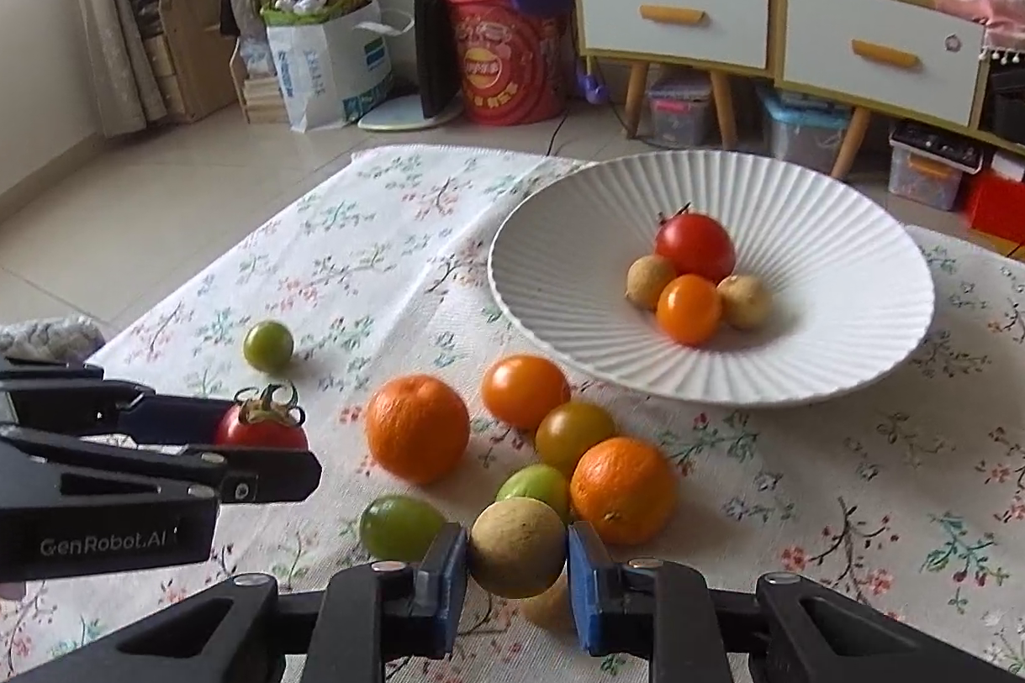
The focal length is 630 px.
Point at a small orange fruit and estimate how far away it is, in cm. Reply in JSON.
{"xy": [415, 418], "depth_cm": 23.4}
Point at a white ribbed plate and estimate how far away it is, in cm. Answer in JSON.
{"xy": [849, 282], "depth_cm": 27.2}
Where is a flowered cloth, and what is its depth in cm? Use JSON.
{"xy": [1004, 495], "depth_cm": 20.7}
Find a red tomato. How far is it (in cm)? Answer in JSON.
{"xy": [695, 244], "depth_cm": 29.3}
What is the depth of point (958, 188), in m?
0.939
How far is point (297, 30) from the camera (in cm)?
131.3
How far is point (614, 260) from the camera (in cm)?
32.2
